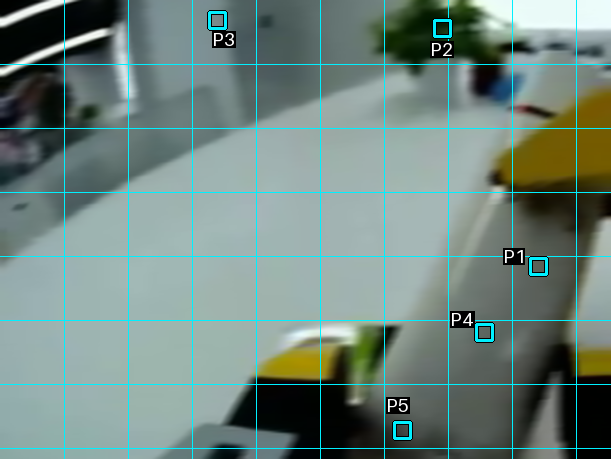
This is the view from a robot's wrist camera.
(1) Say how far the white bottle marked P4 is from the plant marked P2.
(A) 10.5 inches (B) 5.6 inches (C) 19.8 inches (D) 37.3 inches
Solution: D
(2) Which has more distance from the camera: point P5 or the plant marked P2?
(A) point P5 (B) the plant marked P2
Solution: B
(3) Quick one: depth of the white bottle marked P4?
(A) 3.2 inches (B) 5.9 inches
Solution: A
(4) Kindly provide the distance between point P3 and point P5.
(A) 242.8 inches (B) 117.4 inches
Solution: B
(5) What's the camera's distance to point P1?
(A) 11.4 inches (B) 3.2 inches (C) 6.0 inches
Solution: B
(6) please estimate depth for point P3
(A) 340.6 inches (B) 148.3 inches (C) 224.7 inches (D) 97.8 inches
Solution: D
